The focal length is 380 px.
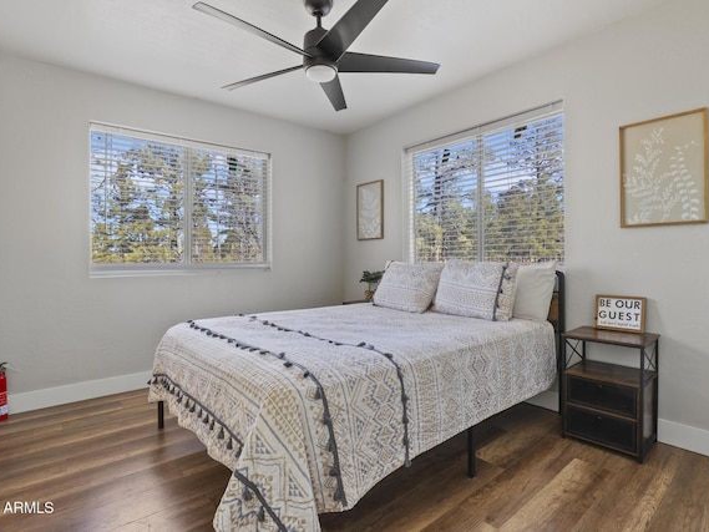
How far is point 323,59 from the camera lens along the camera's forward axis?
2092mm

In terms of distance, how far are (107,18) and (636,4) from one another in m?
3.26

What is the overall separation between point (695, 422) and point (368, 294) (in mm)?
2658

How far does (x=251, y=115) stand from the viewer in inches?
159

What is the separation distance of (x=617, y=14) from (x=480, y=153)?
126 cm

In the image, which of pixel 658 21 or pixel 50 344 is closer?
pixel 658 21

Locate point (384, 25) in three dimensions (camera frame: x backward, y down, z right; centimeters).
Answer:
(-247, -156, 20)

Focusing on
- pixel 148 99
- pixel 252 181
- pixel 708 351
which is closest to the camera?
pixel 708 351

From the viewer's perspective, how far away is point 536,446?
2273 millimetres

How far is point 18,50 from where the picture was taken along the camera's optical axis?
2.83 m

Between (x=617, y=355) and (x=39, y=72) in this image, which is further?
(x=39, y=72)

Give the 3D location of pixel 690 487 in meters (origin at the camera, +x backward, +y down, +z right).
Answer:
(-1.83, 1.08, 1.64)

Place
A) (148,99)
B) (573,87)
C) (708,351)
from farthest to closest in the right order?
(148,99) → (573,87) → (708,351)

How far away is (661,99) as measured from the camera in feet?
7.53

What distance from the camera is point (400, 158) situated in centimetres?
404

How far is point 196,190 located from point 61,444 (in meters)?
2.30

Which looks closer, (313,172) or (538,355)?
(538,355)

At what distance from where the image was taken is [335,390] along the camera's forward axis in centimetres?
144

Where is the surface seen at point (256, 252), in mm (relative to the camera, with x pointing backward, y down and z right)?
(-4157, -148, -1062)

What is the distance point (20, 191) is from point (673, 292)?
4533mm

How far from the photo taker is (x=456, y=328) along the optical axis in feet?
7.65

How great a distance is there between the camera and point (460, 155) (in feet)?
11.5

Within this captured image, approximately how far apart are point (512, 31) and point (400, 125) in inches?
62.9
